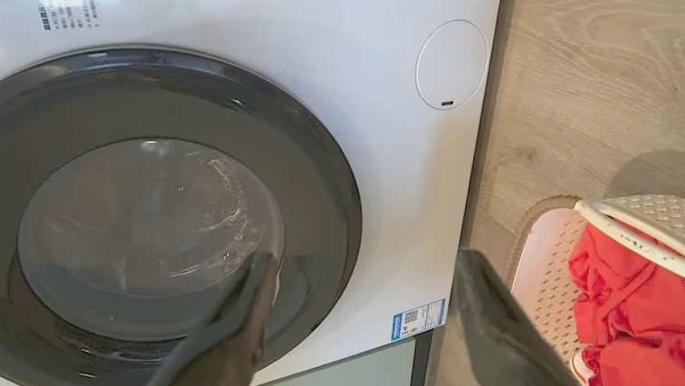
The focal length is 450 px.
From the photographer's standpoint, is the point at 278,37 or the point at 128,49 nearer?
the point at 128,49

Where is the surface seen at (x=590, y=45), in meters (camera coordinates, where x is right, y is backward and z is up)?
(0.279, -0.486, 0.166)

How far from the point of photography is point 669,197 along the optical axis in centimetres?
39.2

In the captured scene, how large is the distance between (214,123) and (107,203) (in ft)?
0.555

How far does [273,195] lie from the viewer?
56.5 cm

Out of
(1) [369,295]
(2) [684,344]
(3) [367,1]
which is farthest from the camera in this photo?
(1) [369,295]

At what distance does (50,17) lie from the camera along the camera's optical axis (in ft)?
1.364

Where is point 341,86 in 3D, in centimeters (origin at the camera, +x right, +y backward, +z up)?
(-0.2, -54.0, 12.9)

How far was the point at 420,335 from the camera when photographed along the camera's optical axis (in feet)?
2.851

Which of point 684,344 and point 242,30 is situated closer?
point 684,344

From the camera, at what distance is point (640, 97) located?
44.0cm

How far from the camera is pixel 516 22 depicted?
0.589 m

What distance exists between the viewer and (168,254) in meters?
0.592

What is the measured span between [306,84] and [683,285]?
42.4cm

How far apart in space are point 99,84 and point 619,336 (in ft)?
1.855

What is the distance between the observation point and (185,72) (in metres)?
0.438

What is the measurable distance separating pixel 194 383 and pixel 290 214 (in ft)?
1.661

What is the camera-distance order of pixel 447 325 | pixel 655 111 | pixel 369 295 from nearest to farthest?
pixel 655 111 → pixel 369 295 → pixel 447 325

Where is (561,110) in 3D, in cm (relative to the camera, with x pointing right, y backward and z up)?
(27.0, -53.9, 10.2)

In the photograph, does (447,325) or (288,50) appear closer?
(288,50)

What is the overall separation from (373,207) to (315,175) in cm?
12.7

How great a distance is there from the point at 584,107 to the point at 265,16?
1.234ft

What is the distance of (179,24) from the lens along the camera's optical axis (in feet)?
1.487
